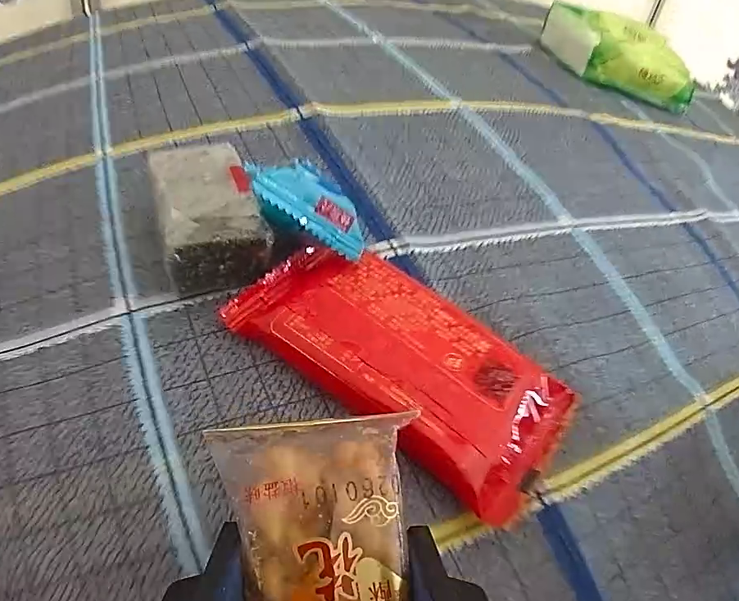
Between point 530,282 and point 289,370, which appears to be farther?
point 530,282

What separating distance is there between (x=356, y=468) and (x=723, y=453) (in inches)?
6.86

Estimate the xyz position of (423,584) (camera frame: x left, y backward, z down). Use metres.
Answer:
(-0.011, -0.085, 0.053)

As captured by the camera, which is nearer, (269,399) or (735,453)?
(269,399)

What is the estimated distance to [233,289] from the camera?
0.587ft

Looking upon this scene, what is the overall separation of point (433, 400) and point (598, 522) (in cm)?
7.2

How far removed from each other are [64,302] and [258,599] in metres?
0.134

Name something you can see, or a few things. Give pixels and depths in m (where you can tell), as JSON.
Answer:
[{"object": "grey block", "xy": [205, 224], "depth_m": 0.163}, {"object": "clear snack bag", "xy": [332, 593]}, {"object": "small blue sweet", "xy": [307, 207], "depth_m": 0.167}, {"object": "red packet", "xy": [397, 363], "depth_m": 0.155}]

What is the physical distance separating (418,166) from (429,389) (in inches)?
5.32

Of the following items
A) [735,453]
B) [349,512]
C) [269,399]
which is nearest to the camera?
[349,512]

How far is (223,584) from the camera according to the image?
0.080 m

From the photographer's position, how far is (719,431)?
0.593ft

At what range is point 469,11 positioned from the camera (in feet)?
1.542

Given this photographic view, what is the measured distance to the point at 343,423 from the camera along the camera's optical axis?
113 mm

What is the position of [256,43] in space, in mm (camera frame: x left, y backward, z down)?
(75, -326, -190)

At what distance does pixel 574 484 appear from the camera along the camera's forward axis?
0.499 ft

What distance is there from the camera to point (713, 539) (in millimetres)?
147

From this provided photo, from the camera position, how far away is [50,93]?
0.881ft
